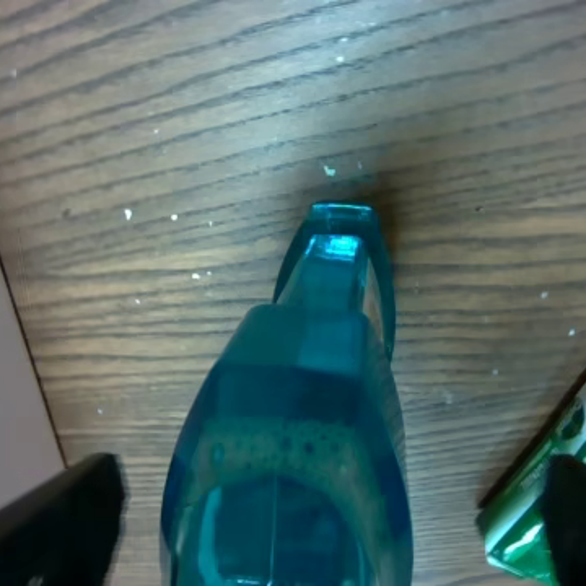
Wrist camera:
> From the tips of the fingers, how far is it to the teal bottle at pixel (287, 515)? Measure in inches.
~1.2 inches
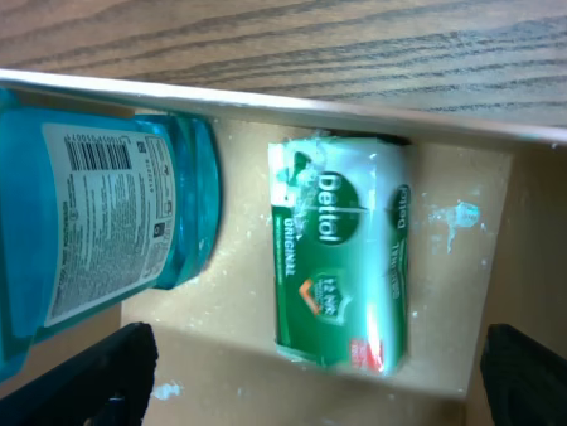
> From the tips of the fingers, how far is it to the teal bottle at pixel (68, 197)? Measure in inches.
~3.0 inches
